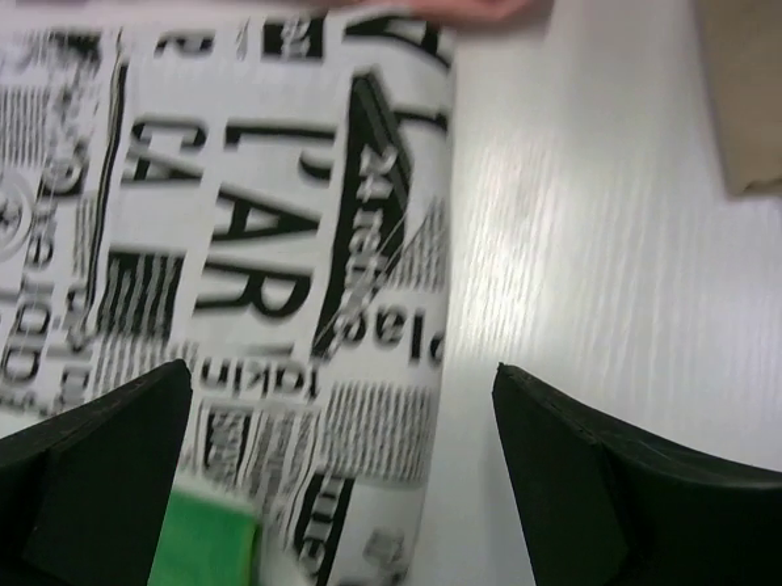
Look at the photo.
Input: Is the green cloth at <205, 564> leftward or rightward of the gripper? Tell me briefly.
Output: Left, as far as I can tell.
Input: Is the newsprint cloth at <270, 236> leftward or rightward of the gripper? Tell me briefly.
Output: Left, as far as I can tell.
Input: how far is the newsprint cloth at <270, 236> in front of gripper along the direction its pointing
Tell me briefly.
Output: That'd be 9.3cm.
